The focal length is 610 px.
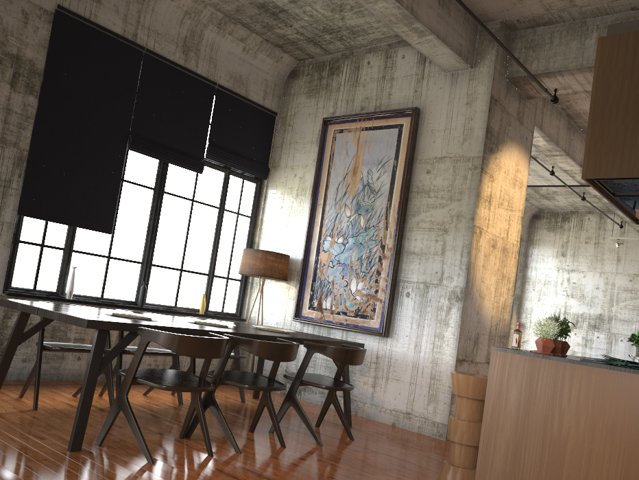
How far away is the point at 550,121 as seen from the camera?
33.3ft

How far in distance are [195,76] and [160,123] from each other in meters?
0.95

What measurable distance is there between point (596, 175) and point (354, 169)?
15.9 ft

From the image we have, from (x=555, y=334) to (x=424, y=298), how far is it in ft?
10.0

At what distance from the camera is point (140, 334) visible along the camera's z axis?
477cm

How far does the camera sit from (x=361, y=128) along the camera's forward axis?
29.1ft

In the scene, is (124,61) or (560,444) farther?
(124,61)

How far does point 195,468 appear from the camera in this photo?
4566mm

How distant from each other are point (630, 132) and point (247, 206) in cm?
653

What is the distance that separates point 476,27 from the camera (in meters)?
7.96

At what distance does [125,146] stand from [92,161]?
52 centimetres

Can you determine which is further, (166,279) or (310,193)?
(310,193)

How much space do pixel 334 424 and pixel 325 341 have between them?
3.75 feet

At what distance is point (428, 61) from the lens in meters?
8.41

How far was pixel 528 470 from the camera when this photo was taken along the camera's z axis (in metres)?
4.07

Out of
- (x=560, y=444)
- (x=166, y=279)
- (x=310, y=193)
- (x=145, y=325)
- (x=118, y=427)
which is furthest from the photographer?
(x=310, y=193)

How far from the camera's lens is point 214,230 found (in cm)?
930

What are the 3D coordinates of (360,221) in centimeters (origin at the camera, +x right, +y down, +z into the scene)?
(57, -26, 858)

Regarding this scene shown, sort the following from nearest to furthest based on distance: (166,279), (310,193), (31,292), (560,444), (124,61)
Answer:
(560,444)
(31,292)
(124,61)
(166,279)
(310,193)

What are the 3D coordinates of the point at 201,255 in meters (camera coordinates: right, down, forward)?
(-1.77, 0.24, 9.12)

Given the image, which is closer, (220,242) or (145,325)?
(145,325)

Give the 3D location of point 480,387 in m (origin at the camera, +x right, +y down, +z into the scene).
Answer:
(1.38, 1.26, 5.15)

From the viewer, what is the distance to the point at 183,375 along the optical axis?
5.25 m
